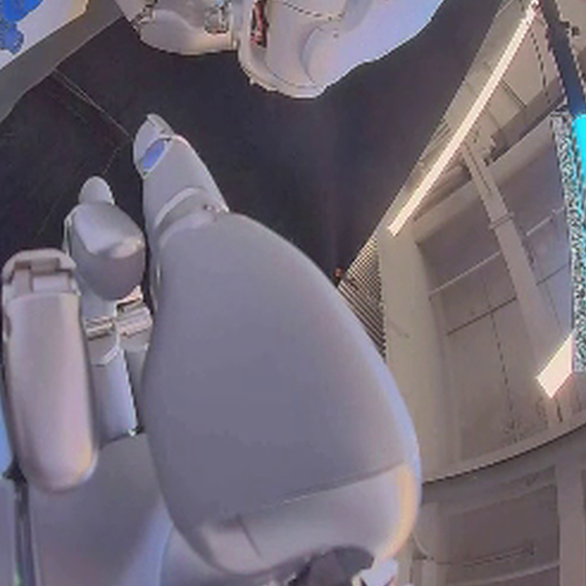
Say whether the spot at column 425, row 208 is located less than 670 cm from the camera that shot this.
Yes.

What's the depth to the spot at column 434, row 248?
~296.3 cm.

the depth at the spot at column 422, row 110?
~95.2 cm.

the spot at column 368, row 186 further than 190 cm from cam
No.

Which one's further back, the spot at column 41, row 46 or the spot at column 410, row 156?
The spot at column 410, row 156.

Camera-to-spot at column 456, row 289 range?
~266.2 cm.

